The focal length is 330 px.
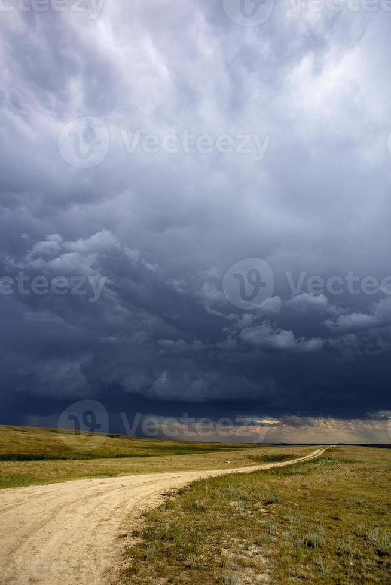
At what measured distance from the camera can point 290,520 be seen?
670 inches

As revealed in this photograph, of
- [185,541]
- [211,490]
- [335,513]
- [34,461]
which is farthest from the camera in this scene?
[34,461]

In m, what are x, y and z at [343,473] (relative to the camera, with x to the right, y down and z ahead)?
(18.36, 22.51, 41.53)

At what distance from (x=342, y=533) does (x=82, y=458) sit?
6260 centimetres

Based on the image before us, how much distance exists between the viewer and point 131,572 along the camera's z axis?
397 inches

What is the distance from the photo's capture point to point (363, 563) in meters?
11.9

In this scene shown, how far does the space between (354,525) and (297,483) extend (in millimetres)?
15004

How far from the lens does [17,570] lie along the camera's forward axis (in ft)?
31.1

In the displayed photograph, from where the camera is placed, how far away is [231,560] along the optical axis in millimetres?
11492

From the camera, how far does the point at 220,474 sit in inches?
1425

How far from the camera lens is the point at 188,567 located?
1073 cm

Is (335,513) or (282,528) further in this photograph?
(335,513)

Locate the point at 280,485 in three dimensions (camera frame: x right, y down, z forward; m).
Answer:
(7.30, 16.68, 28.88)

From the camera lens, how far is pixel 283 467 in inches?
1895

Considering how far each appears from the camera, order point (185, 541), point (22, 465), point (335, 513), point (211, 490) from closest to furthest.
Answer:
point (185, 541) < point (335, 513) < point (211, 490) < point (22, 465)

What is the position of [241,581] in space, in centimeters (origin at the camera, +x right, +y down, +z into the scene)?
(140, 874, 1012)

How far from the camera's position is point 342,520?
17.7 metres

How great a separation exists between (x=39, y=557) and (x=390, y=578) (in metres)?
11.3

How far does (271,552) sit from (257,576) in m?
2.28

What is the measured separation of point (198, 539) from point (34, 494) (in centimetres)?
1147

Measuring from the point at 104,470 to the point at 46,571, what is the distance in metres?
32.0

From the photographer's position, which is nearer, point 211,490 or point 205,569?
point 205,569

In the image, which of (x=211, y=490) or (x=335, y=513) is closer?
(x=335, y=513)
